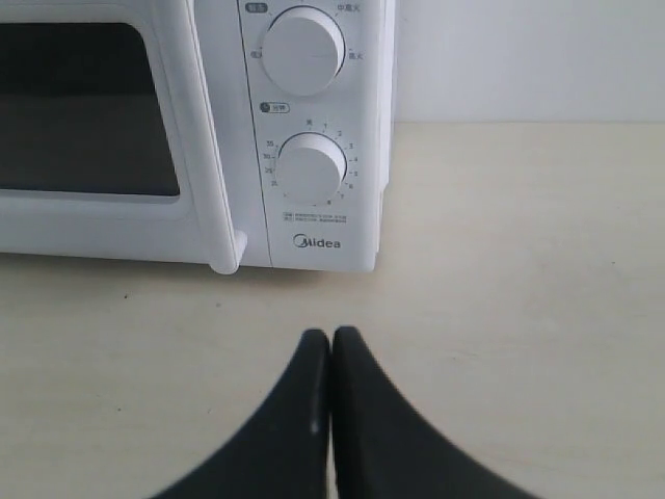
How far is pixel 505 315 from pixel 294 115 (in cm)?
20.9

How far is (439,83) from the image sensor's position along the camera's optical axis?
0.63 m

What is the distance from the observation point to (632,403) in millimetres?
313

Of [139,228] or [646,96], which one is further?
[646,96]

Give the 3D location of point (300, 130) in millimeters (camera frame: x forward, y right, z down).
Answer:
(322, -19, -61)

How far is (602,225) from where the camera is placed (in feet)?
1.53

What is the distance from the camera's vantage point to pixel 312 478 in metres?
0.06

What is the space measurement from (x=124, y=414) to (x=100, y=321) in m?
0.09

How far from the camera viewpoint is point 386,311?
0.38 m

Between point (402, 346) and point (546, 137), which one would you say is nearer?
point (402, 346)

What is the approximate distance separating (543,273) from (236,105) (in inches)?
10.71

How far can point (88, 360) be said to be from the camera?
354mm

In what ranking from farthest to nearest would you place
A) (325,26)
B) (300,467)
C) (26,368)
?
(26,368) → (325,26) → (300,467)

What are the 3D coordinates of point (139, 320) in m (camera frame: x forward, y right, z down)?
(0.383, -0.142, 0.069)

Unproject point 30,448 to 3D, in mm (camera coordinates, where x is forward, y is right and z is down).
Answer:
(301, -175, 129)

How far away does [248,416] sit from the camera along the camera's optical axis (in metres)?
0.31

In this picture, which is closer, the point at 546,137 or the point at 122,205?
the point at 122,205

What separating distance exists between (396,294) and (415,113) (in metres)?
0.33

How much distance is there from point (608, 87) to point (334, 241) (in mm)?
439

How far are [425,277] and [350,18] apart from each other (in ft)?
0.70

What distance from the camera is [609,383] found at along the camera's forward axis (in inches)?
12.84

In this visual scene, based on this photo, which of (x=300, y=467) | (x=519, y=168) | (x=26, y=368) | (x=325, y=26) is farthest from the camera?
(x=519, y=168)

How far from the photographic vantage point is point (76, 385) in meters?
0.34
